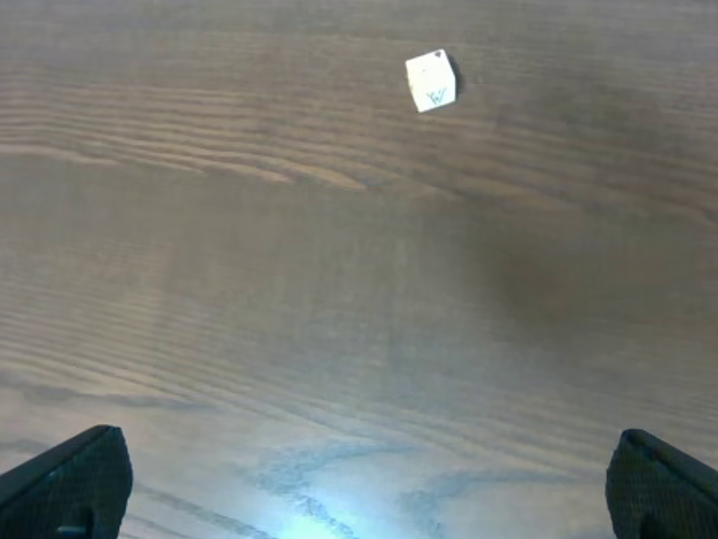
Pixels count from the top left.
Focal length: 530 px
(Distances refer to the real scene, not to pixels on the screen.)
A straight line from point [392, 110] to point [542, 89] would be 118 mm long.
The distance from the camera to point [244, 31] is 474 mm.
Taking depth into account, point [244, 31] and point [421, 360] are 334 mm apart.
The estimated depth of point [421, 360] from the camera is 363 mm.
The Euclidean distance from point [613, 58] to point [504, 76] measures 85 mm.
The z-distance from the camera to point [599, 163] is 383 mm.
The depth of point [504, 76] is 417 mm.
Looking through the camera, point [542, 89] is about 408 mm away.
